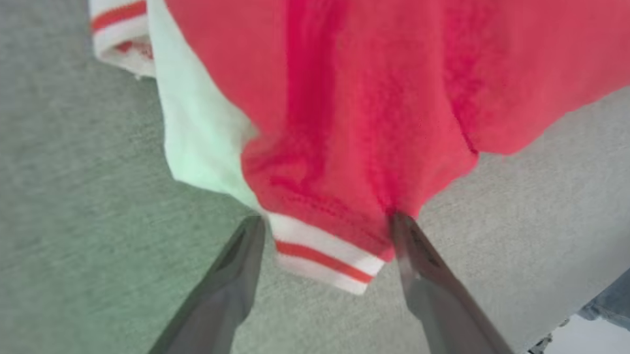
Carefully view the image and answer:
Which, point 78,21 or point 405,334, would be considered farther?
point 405,334

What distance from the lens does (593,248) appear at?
206 millimetres

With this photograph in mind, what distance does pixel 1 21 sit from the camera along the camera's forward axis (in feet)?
0.321

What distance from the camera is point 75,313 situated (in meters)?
0.115

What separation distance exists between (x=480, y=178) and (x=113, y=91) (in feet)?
0.526

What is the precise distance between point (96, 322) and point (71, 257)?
2.6cm

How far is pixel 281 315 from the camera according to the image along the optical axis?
13.7cm

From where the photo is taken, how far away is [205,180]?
10.5 cm

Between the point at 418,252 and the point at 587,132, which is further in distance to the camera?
the point at 587,132

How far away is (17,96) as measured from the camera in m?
0.102

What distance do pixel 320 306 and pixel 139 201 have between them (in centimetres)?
8.5

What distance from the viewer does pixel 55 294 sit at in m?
0.112

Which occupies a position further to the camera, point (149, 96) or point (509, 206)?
point (509, 206)

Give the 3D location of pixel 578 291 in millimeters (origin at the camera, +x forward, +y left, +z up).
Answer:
(213, -187, -82)

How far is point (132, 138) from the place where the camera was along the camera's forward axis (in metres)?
0.111

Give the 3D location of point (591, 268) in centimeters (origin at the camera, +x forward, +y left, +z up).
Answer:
(21.2, -19.7, -6.6)

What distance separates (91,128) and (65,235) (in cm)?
3.7
